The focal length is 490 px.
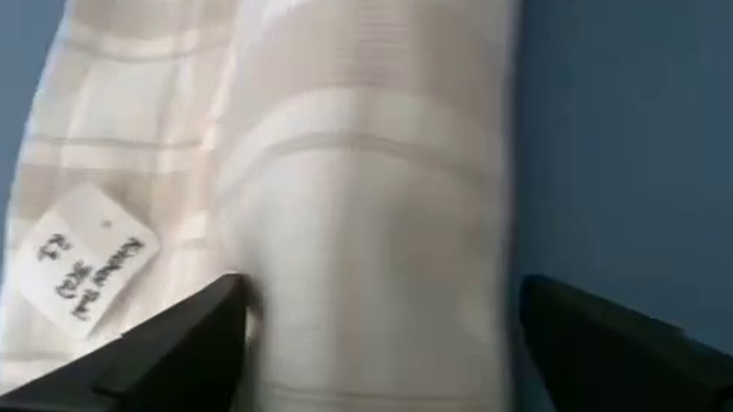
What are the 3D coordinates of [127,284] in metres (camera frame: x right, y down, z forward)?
(-0.073, 0.024, 0.144)

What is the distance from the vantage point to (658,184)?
12.2 centimetres

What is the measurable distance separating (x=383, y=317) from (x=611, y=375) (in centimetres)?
3.9

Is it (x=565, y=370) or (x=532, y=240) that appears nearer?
(x=565, y=370)

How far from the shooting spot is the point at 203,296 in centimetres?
9.0

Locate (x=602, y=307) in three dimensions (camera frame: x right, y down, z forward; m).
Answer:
(0.042, 0.018, 0.088)

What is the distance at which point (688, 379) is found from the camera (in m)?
0.064

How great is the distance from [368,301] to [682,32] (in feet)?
0.364

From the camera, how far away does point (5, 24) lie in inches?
10.44

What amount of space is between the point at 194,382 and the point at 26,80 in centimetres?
23.8

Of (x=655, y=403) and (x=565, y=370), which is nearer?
(x=655, y=403)

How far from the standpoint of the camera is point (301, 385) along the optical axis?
90 millimetres

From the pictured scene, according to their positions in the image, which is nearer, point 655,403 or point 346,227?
point 655,403

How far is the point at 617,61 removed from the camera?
136mm

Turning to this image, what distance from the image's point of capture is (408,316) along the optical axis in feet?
0.318

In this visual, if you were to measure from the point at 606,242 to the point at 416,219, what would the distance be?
53 mm

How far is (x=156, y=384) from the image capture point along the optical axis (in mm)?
63

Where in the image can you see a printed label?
[85,261]
